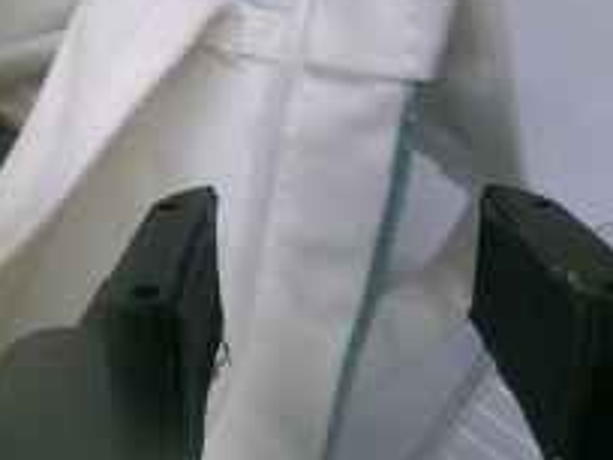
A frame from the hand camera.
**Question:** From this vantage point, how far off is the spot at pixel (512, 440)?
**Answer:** 240 millimetres

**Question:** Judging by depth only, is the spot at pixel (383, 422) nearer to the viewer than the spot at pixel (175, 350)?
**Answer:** no

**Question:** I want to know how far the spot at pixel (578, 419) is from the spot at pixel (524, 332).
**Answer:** 14 millimetres

